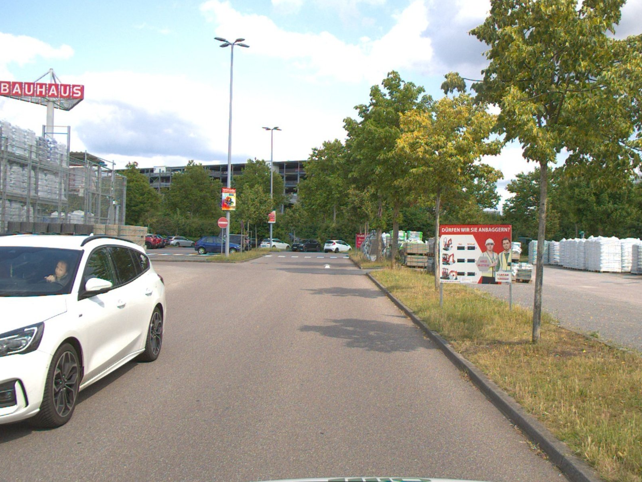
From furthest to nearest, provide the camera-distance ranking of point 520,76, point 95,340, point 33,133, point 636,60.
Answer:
point 33,133, point 520,76, point 636,60, point 95,340

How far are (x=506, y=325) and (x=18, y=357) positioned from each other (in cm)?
717

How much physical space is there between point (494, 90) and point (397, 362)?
3.48m

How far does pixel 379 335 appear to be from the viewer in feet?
33.8

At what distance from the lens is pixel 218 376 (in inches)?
282

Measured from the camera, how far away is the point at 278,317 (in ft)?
40.8

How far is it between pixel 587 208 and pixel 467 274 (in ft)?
127

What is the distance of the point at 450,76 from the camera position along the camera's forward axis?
8.29m

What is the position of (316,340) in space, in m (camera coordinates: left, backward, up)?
(0.07, -9.77, -1.43)

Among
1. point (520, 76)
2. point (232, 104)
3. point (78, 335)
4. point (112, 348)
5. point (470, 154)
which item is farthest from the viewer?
point (232, 104)

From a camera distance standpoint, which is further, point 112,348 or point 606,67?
point 606,67

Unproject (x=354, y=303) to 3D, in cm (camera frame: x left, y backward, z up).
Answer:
(-81, -1543, -140)

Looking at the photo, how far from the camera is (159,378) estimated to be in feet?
23.5

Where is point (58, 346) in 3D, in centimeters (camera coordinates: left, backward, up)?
(208, -522, -80)

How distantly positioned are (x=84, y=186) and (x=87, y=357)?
2704cm

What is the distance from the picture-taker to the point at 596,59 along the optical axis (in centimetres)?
803

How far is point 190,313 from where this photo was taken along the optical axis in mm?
12986

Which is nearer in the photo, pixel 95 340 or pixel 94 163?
pixel 95 340

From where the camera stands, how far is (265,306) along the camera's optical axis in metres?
14.5

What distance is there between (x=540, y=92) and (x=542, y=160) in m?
1.31

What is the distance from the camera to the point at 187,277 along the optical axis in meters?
23.9

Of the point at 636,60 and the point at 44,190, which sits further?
the point at 44,190

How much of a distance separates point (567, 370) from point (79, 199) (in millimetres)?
23419
